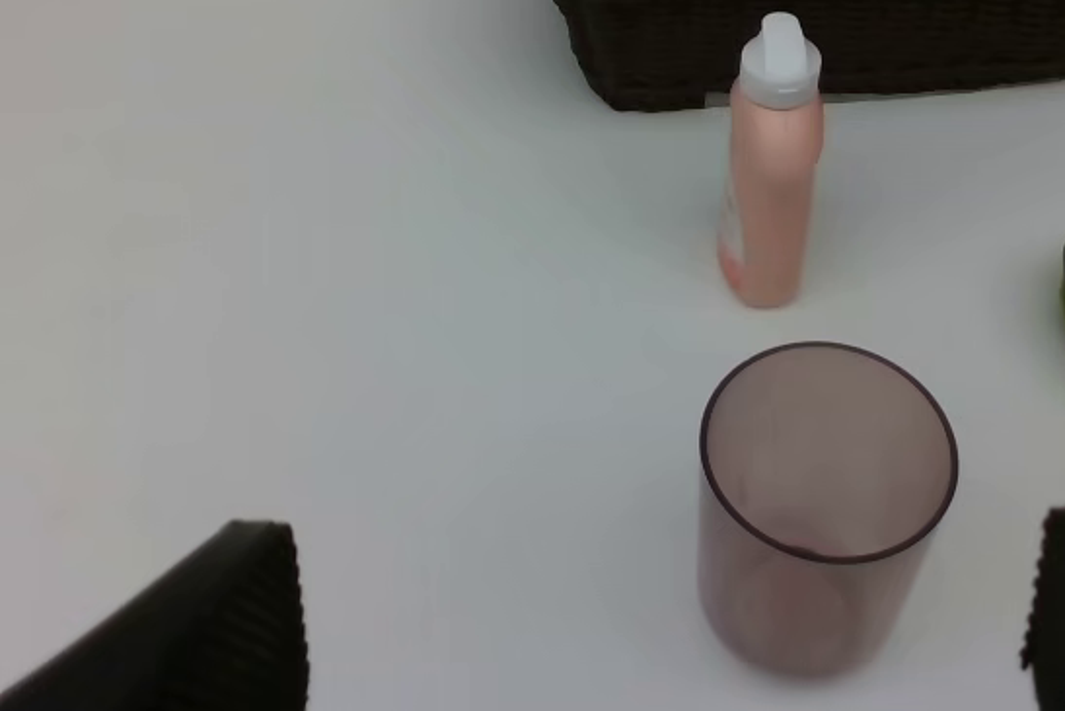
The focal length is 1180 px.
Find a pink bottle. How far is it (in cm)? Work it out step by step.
Pixel: (775, 102)
Endpoints: (731, 157), (816, 164)
Apparent size = √((816 - 731)² + (164 - 157)²) = 85 px
Actual size ≈ 3.1 cm
Depth = focal length · actual size / apparent size = 1180 · 3.1 / 85 = 43.0 cm
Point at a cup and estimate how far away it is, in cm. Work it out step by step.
Pixel: (828, 450)
Endpoints: (828, 343), (828, 673)
Apparent size = 673 - 343 = 330 px
Actual size ≈ 10.4 cm
Depth = focal length · actual size / apparent size = 1180 · 10.4 / 330 = 37.2 cm
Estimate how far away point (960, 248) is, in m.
0.493
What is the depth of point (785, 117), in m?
0.409
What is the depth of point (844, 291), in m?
0.478
